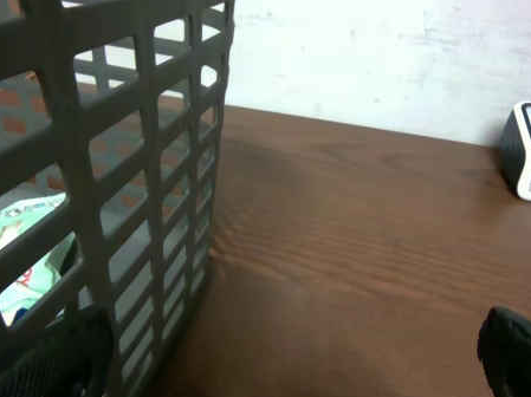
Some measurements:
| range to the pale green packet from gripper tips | 28 cm |
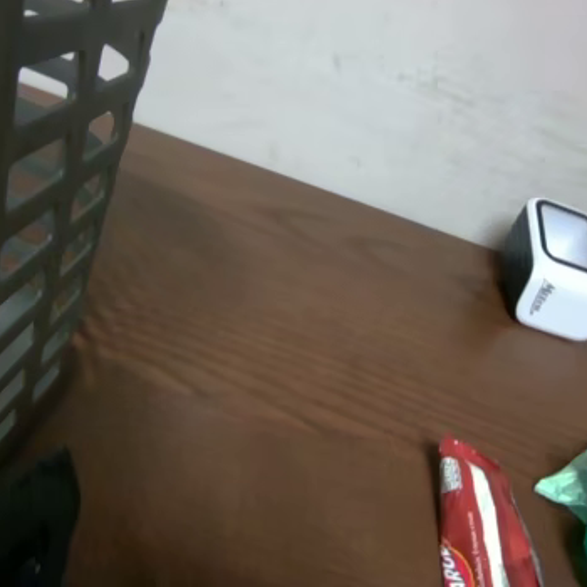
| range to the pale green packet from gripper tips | 30 cm |
